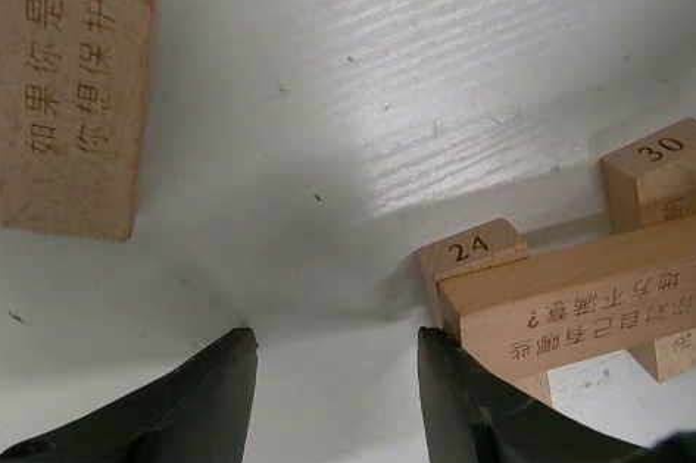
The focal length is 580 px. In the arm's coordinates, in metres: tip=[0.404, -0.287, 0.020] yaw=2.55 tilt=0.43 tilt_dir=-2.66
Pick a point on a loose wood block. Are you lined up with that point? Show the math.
Loose wood block: pixel (72, 78)
Where the gripper would land: (328, 327)
Error right in the image ≈ -0.045 m
Error up in the image ≈ 0.070 m
Image right, in the arm's axes = (cos(yaw), sin(yaw)) = (cos(2.55), sin(2.55)) = (-0.830, 0.558)
Image up, in the arm's axes = (-sin(yaw), cos(yaw)) = (-0.558, -0.830)
Move = error right * image right + error up * image up = -0.045 * (-0.830, 0.558) + 0.070 * (-0.558, -0.830) = (-0.002, -0.083) m
Target = tip + move = (0.404, -0.287) + (-0.002, -0.083) = (0.402, -0.370) m
Distance to move = sqrt((-0.002)^2 + (-0.083)^2) = 0.083 m
Lined up (within 0.02 m)? 0.083 >= 0.02, so no
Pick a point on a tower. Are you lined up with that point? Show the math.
Tower: pixel (601, 269)
Where the gripper would land: (328, 327)
Error right in the image ≈ 0.058 m
Error up in the image ≈ 0.025 m
Image right, in the arm's axes = (cos(yaw), sin(yaw)) = (cos(2.55), sin(2.55)) = (-0.830, 0.558)
Image up, in the arm's axes = (-sin(yaw), cos(yaw)) = (-0.558, -0.830)
Move = error right * image right + error up * image up = 0.058 * (-0.830, 0.558) + 0.025 * (-0.558, -0.830) = (-0.062, 0.012) m
Target = tip + move = (0.404, -0.287) + (-0.062, 0.012) = (0.342, -0.275) m
Distance to move = sqrt((-0.062)^2 + 0.012^2) = 0.063 m
Lined up (within 0.02 m)? 0.063 >= 0.02, so no
